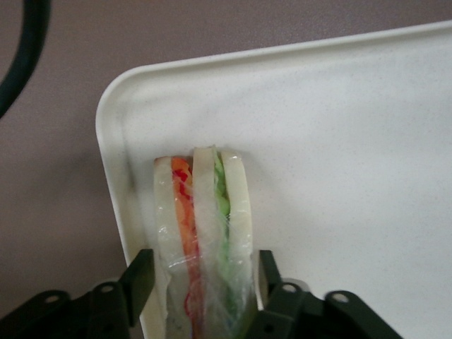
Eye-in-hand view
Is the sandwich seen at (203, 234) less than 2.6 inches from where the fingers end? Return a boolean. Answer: true
